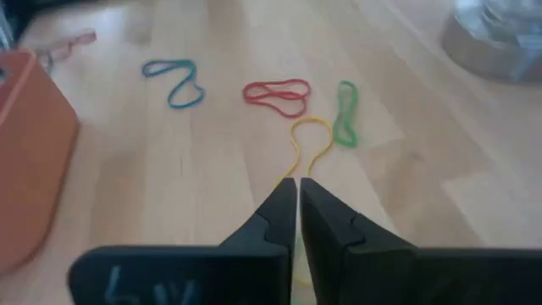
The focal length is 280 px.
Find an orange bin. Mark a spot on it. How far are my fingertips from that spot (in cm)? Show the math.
Where the fingertips would meet: at (296, 200), depth ≈ 10.9 cm
Orange bin: at (38, 117), depth ≈ 23.8 cm
Ahead = object depth - fingertip depth = 23.8 - 10.9 = 12.9 cm
Right of the fingertips ≈ -21.2 cm
Down from the fingertips ≈ -5.0 cm
Total distance = √(ahead² + right² + down²) = √(12.9² + (-21.2)² + (-5.0)²) = 25.3 cm
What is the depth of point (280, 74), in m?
0.312
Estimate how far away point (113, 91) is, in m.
0.338
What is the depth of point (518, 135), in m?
0.221
